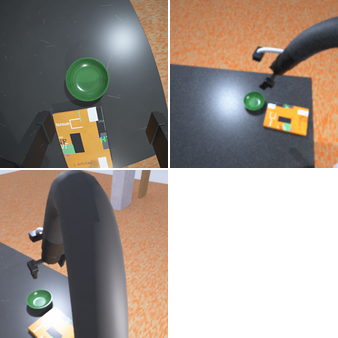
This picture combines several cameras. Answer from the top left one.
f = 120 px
Question: Gripper pointing at the bowl near (x=87, y=79) with under 2 centimeters of offset from its axis?
A) Yes
B) No
Answer: B

Question: Estimate depth: the book near (x=84, y=139).
A) 89 centimeters
B) 16 centimeters
C) 50 centimeters
D) 28 centimeters
Answer: D

Question: Tell me if the book near (x=84, y=139) is further right than the fingers.
A) No
B) Yes
Answer: A

